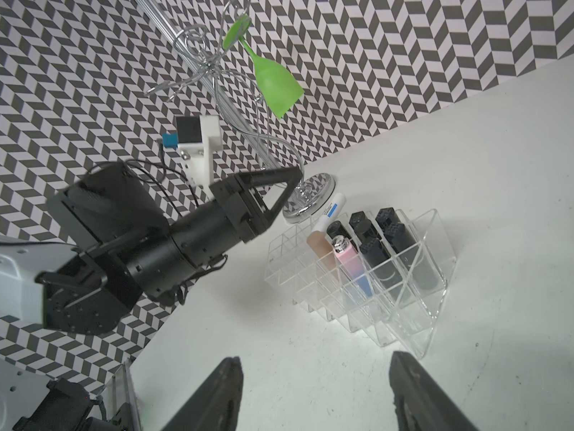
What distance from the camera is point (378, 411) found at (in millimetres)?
185

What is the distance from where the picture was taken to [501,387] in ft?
0.489

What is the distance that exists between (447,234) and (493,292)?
79 millimetres

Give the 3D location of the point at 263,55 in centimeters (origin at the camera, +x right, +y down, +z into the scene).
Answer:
(-5.9, -39.5, 66.0)

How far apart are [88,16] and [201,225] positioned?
2.483ft

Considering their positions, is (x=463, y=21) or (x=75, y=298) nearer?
(x=75, y=298)

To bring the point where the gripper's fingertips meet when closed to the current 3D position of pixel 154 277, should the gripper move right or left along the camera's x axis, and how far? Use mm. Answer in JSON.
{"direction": "left", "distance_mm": 145}

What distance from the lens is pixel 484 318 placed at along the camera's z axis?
183 mm

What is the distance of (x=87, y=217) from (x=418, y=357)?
12.16 inches

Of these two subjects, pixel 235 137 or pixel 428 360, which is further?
pixel 235 137

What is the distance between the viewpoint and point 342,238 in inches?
9.54

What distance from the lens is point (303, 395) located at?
0.778 ft

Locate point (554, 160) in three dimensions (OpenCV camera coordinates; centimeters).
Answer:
(28.3, -5.5, 23.9)

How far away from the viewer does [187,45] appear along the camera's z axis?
760 mm

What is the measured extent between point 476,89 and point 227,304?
60.4 centimetres

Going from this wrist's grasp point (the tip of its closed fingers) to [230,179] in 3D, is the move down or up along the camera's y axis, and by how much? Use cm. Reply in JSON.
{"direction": "up", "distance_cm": 9.0}

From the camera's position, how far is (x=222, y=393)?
7.7 cm

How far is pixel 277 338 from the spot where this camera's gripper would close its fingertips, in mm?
246

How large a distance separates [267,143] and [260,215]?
2.080ft

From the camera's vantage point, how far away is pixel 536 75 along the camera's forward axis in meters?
0.349

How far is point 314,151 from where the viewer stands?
0.780 metres

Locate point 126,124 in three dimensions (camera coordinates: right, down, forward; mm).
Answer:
(-432, -228, 689)

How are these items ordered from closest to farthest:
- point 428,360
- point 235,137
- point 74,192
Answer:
1. point 428,360
2. point 74,192
3. point 235,137

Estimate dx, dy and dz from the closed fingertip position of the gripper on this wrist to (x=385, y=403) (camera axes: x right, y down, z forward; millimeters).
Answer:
(69, 89, 95)

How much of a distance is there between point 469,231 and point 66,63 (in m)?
0.891

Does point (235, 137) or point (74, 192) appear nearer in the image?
point (74, 192)

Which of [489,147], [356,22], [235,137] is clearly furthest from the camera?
[235,137]
